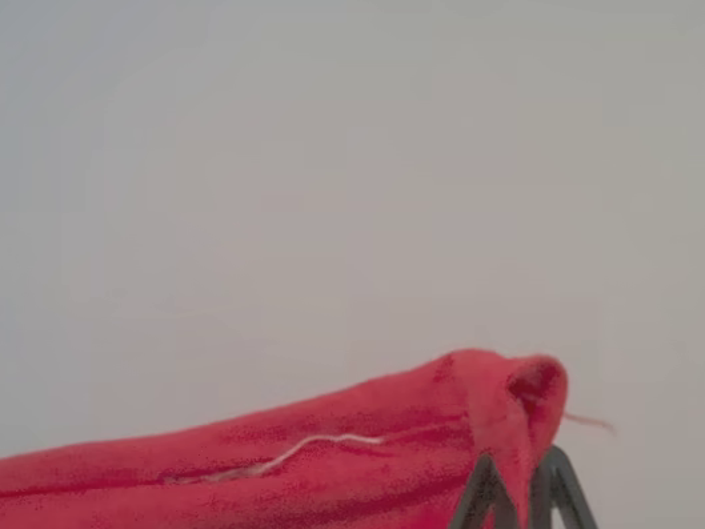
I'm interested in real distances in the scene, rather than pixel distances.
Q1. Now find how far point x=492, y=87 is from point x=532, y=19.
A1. Around 3.3 centimetres

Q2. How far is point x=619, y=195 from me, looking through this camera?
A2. Around 26.3 centimetres

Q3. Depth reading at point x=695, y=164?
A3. Around 25.8 centimetres

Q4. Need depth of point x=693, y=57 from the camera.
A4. Around 26.1 centimetres

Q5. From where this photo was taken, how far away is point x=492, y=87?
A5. Around 27.7 centimetres

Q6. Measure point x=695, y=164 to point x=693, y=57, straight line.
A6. Around 4.2 centimetres

